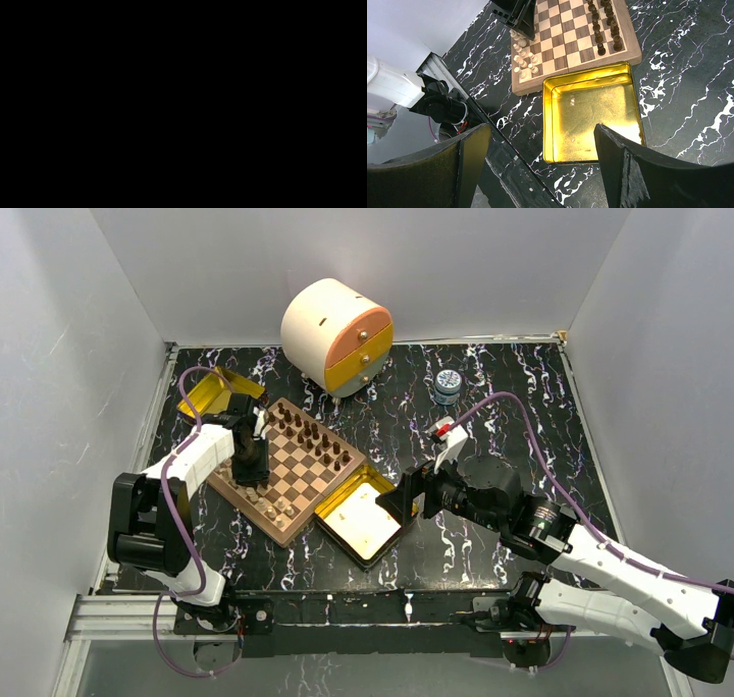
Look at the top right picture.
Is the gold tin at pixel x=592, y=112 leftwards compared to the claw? no
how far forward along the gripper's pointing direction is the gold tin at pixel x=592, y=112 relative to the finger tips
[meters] 0.147 meters
